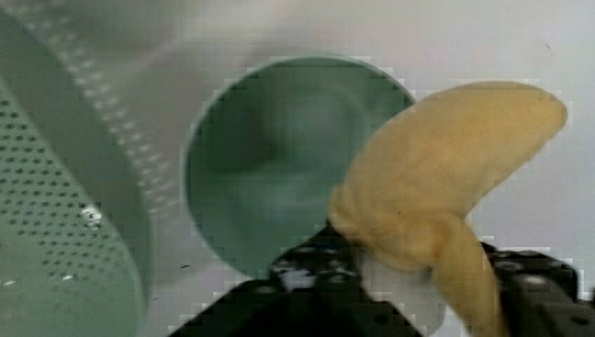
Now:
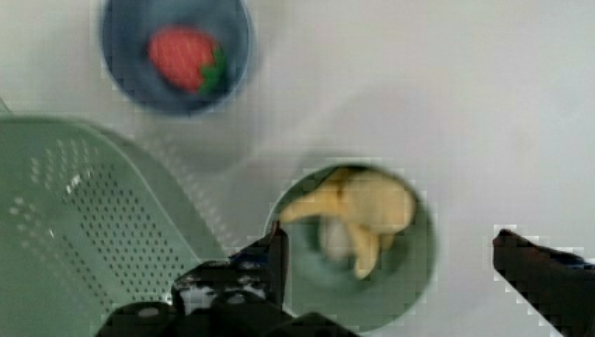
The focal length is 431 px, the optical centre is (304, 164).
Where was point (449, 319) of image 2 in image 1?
out of view
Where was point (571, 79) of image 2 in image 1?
out of view
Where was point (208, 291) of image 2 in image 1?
on the gripper
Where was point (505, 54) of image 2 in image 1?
out of view
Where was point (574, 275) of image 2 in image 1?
on the gripper
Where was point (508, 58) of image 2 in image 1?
out of view
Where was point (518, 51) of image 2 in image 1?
out of view
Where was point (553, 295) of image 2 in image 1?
on the gripper
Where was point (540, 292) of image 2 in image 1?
on the gripper
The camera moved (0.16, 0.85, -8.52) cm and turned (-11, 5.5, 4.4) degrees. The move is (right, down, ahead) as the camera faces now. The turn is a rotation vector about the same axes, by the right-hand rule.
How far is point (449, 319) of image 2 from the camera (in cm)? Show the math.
Match in image 1: out of view, so can't triangulate
Depth by eye ≈ 35.3 cm
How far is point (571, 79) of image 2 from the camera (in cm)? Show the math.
Match in image 1: out of view, so can't triangulate
Depth by eye ≈ 36.5 cm
